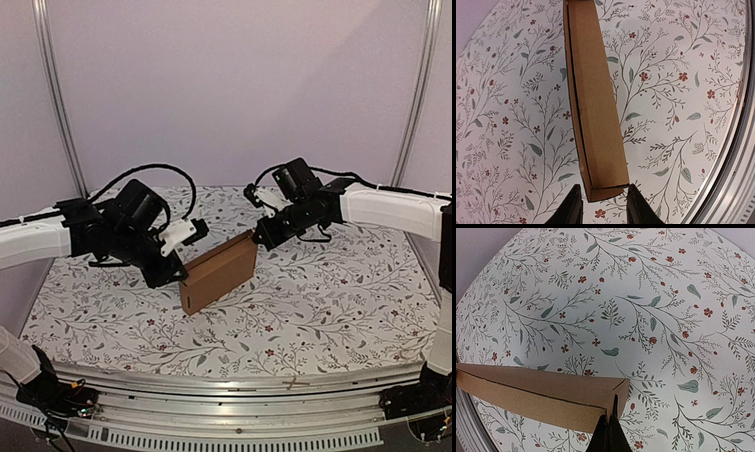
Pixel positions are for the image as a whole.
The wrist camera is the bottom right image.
- i need the depth for the box near [535, 390]
- About 10 centimeters.
- Would you need to slide right to line up with the box near [535, 390]?
- No.
- In the wrist image, what vertical offset does the box near [535, 390] have from the end effector's pointing axis?
- Up by 1 centimeter.
